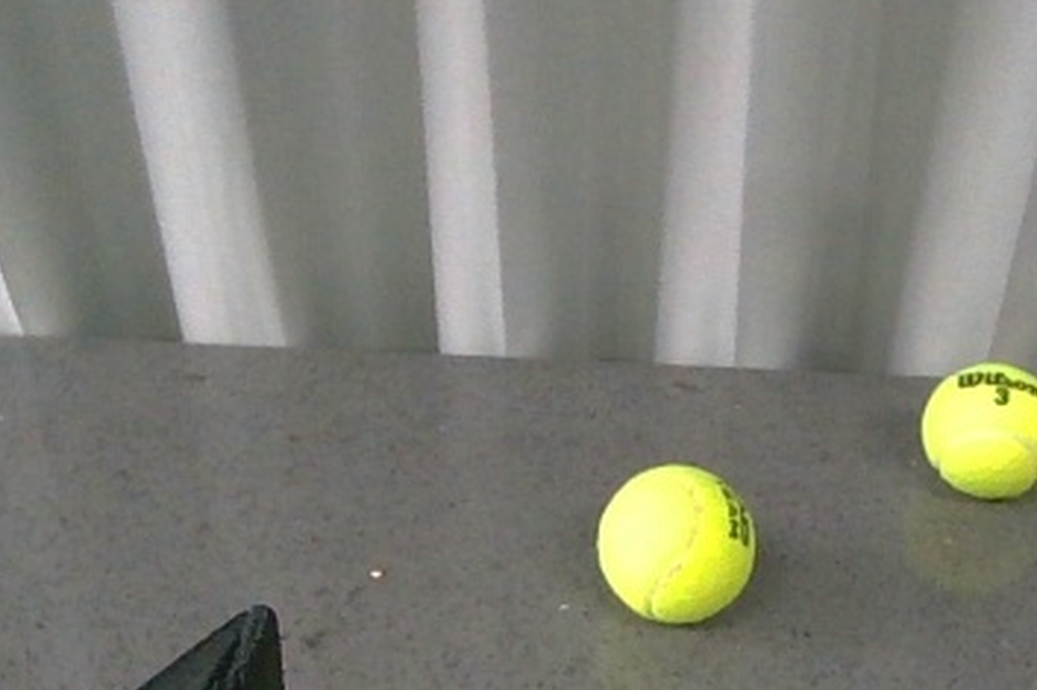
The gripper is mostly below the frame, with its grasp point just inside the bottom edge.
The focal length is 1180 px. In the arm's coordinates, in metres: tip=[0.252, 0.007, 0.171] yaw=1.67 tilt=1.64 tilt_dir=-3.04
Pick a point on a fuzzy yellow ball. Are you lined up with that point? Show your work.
Fuzzy yellow ball: pixel (677, 541)
Going straight down, the gripper lands: below the picture
Offset right in the picture ~ 0.009 m
Offset up in the picture ~ 0.319 m
Picture right, in the arm's axes = (cos(yaw), sin(yaw)) = (cos(1.67), sin(1.67)) = (-0.099, 0.995)
Picture up, in the arm's axes = (-sin(yaw), cos(yaw)) = (-0.995, -0.099)
Move = offset right * picture right + offset up * picture up = 0.009 * (-0.099, 0.995) + 0.319 * (-0.995, -0.099) = (-0.318, -0.023) m
New position = tip + move = (0.252, 0.007) + (-0.318, -0.023) = (-0.066, -0.016) m
Length of the move = sqrt((-0.318)**2 + (-0.023)**2) = 0.319 m
Lined up (within 0.02 m)? 0.319 >= 0.02, so no
